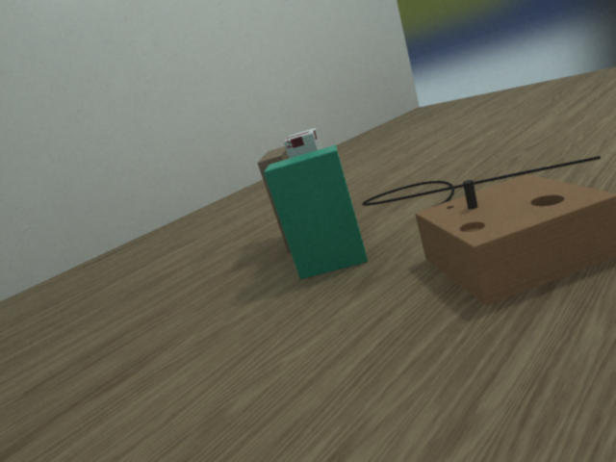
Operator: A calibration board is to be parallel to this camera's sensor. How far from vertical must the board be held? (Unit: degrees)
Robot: 18
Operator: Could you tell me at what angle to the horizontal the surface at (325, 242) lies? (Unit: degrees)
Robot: 90
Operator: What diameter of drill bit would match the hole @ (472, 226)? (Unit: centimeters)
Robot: 1.7
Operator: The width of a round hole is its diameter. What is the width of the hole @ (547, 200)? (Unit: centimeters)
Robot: 2.1
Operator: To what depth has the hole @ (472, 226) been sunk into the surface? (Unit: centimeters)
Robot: 0.5
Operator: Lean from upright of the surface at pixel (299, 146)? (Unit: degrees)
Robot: 0
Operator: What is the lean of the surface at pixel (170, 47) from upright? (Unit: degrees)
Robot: 0
